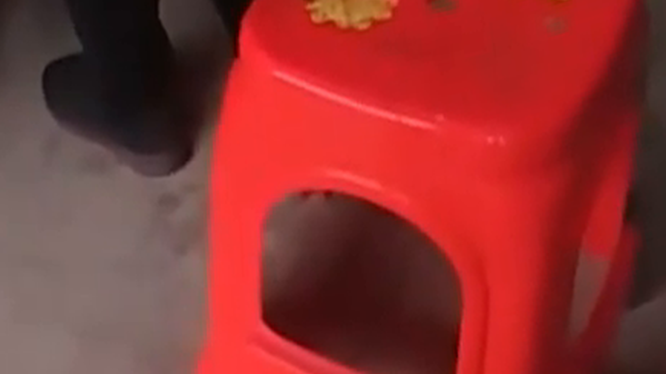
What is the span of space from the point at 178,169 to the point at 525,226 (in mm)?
593

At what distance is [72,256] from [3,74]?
29.2cm

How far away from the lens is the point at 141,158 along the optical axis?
4.714ft

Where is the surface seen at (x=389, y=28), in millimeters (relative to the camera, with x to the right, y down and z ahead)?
(44, -123, 926)

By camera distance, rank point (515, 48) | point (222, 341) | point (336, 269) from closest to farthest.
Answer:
point (515, 48) < point (222, 341) < point (336, 269)

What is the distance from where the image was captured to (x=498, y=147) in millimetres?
859

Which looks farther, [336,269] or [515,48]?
[336,269]

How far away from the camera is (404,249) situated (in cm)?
130.3

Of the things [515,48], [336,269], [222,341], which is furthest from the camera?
[336,269]

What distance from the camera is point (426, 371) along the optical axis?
4.047ft

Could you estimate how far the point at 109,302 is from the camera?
133.3 cm

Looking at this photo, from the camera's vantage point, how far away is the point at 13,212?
1468mm

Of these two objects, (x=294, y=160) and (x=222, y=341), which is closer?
(x=294, y=160)

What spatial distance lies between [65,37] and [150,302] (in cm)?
41.2

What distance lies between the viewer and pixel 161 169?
1.425 meters

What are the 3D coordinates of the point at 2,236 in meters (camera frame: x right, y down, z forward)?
(-0.407, 0.061, 1.434)

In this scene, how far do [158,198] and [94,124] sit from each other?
0.556ft

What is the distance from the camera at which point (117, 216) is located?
1406mm

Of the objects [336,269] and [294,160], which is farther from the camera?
[336,269]

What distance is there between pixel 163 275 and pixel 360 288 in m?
0.227

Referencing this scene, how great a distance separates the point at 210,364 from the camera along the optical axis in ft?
3.770

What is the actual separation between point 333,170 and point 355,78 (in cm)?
7.5

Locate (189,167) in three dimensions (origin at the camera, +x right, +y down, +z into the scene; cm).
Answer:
(-16.8, -2.2, 137.5)
